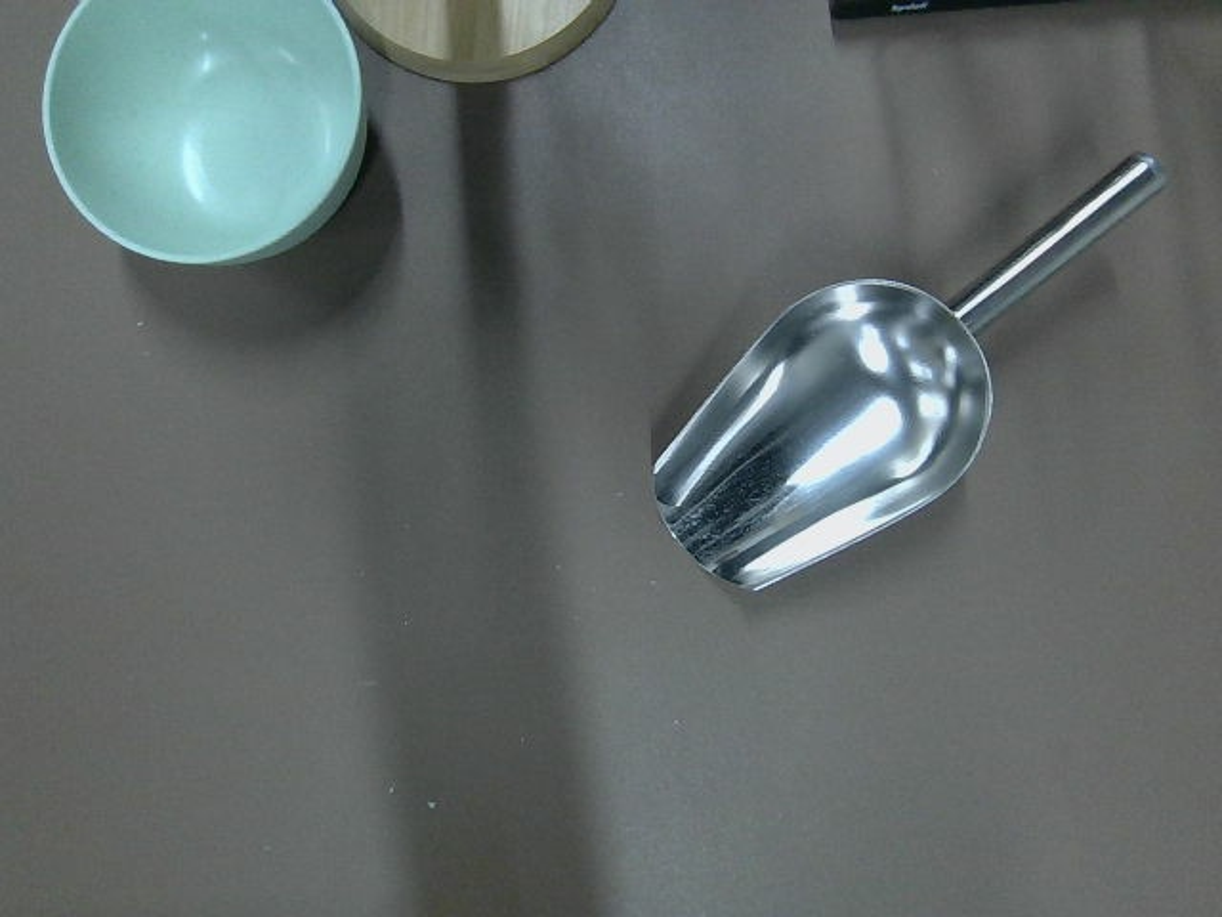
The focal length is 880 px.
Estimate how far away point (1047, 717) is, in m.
0.386
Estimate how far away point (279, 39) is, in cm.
39.3
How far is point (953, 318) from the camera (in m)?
0.347
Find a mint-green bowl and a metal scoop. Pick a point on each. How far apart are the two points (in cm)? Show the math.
Mint-green bowl: pixel (205, 119), depth ≈ 40.5 cm
Metal scoop: pixel (850, 415), depth ≈ 36.8 cm
Gap across the image ≈ 31.8 cm
Depth gap = 40.5 - 36.8 = 3.7 cm
Distance = √(gap across the image² + depth gap²) = √(31.8² + 3.7²) = 32.0 cm
